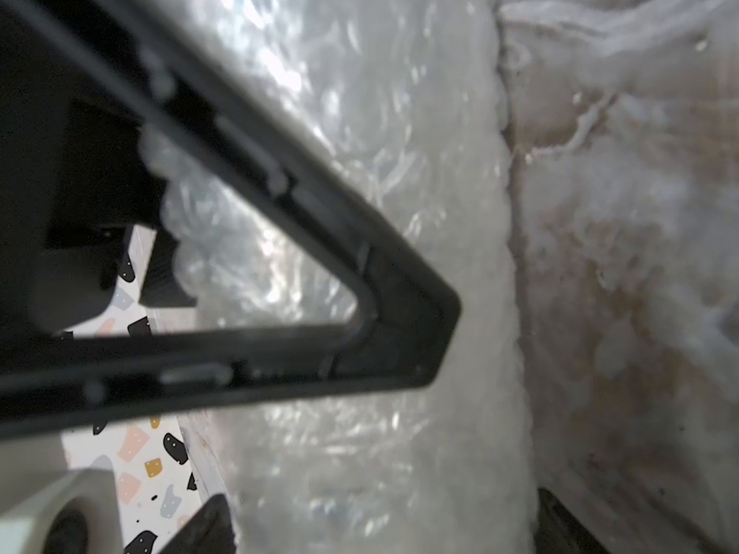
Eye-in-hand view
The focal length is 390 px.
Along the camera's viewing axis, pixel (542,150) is 3.4 inches out.
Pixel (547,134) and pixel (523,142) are 0.2 inches apart.
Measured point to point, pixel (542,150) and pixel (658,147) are 0.9 inches apart.
